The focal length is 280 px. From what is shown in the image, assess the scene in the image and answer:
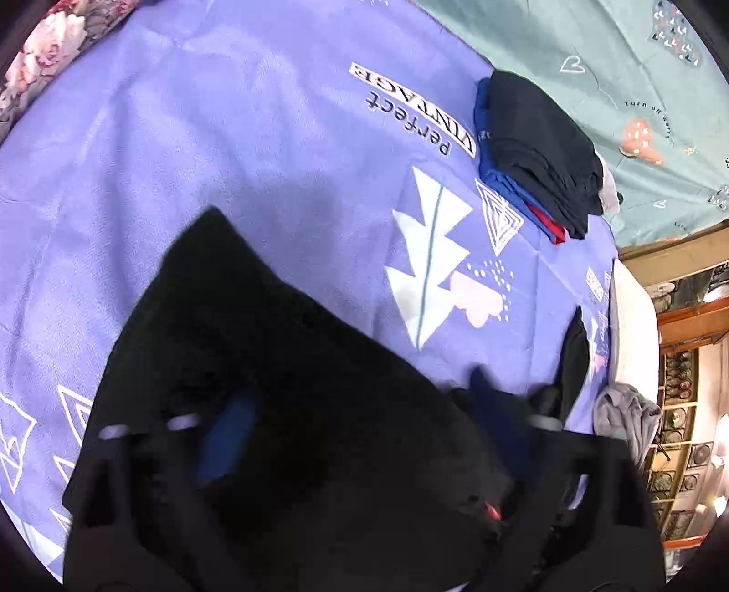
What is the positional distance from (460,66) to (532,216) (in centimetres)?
24.8

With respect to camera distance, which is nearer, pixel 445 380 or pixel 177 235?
pixel 177 235

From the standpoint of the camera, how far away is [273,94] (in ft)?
0.578

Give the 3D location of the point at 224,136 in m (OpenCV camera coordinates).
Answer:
(-0.100, -0.110, 0.160)

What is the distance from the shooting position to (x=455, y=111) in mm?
280

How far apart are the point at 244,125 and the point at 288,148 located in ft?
0.131

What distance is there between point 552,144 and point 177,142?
387mm

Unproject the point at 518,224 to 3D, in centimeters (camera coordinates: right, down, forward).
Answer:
(20.6, -8.8, 32.9)

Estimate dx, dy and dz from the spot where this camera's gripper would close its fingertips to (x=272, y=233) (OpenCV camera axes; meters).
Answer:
(-0.061, -0.072, 0.046)

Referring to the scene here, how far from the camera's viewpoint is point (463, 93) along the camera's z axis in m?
0.299

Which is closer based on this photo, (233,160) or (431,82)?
(233,160)

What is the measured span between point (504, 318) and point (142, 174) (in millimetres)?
369

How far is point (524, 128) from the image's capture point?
9.62 inches

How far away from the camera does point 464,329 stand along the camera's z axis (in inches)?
10.20

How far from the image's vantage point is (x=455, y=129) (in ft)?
0.876

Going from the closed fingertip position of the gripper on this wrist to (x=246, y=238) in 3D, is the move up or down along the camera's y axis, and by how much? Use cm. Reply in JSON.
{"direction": "up", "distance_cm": 6.8}

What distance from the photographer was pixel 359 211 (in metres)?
0.212

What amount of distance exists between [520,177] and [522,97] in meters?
0.118

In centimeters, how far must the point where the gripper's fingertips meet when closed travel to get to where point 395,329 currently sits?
9.1

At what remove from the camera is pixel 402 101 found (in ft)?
0.768

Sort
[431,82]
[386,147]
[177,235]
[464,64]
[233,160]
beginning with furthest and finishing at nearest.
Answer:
[464,64]
[431,82]
[386,147]
[233,160]
[177,235]

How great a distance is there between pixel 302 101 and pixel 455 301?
22.5cm

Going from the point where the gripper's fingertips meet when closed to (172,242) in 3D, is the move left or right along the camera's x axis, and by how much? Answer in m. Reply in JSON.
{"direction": "left", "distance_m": 0.117}

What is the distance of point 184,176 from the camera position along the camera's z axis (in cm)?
14.7

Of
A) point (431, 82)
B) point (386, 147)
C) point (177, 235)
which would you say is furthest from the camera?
point (431, 82)

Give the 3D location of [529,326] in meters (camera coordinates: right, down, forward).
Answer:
(0.220, 0.049, 0.325)

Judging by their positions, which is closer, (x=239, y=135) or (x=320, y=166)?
(x=239, y=135)
